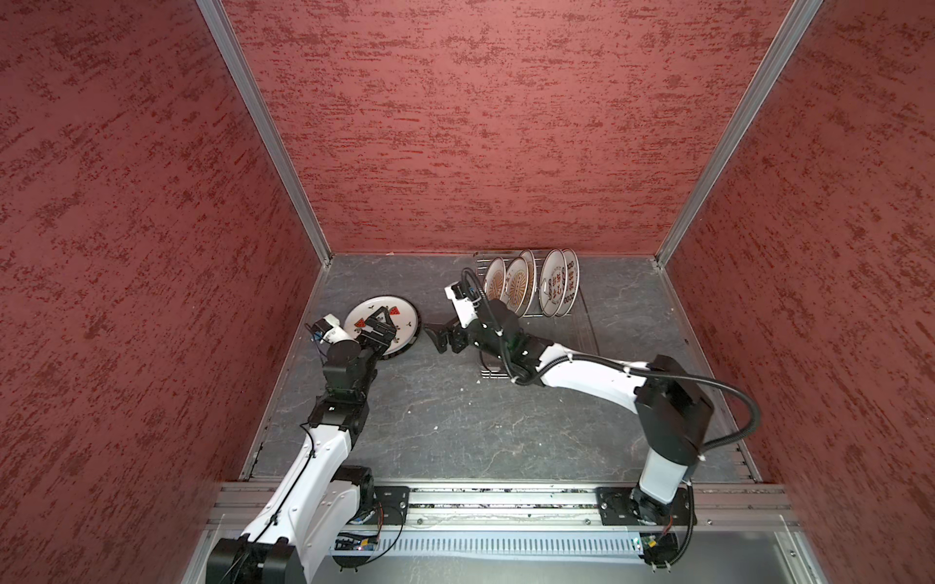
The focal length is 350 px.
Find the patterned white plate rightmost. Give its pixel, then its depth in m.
(572, 271), 1.012 m
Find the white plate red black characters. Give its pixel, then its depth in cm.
(553, 283), 105.8 cm
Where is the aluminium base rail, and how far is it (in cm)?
(432, 504), 76.5 cm
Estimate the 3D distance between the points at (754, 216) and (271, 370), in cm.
132.1
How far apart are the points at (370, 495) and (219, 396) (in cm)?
39.8
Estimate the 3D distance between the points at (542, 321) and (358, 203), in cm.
68.3
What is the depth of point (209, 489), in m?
0.737
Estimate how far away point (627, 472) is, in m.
0.805
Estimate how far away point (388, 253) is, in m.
1.276
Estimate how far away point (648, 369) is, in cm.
50.1
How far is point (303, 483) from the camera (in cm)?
48.0
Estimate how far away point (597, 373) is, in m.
0.537
